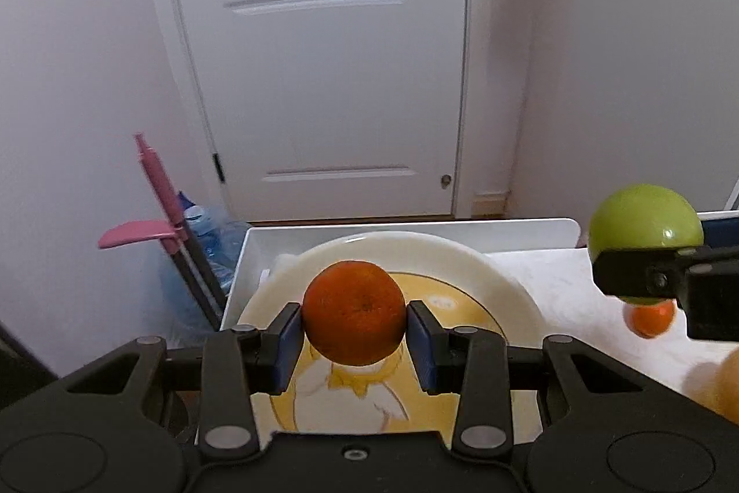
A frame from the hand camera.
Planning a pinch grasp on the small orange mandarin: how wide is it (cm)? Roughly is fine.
Around 3 centimeters.

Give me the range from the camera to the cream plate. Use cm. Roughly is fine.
Around 30 centimeters.

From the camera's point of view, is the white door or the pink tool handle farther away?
The white door.

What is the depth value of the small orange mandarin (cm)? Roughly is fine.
Around 13 centimeters.

